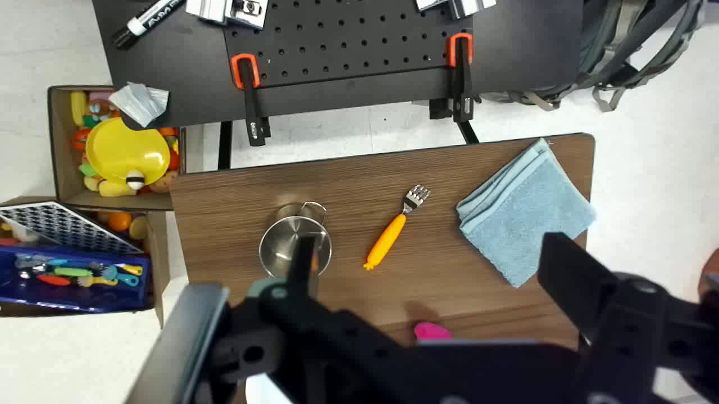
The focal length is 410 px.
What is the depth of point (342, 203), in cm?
60.8
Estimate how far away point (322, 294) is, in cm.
64.6
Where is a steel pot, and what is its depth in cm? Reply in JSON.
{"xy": [278, 242], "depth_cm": 60.7}
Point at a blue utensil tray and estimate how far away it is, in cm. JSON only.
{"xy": [73, 280], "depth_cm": 114.0}
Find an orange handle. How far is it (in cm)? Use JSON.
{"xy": [387, 242], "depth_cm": 61.8}
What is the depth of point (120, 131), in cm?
100.8
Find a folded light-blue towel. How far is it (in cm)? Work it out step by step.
Location: (519, 216)
Opposite edges: (479, 252), (569, 180)
Size in pixels = √((569 − 479)² + (252 − 180)²) = 115 px
Physical size ≈ 16.5 cm
Distance = focal length × physical size / size in pixels = 410 × 16.5 / 115 = 58.8 cm
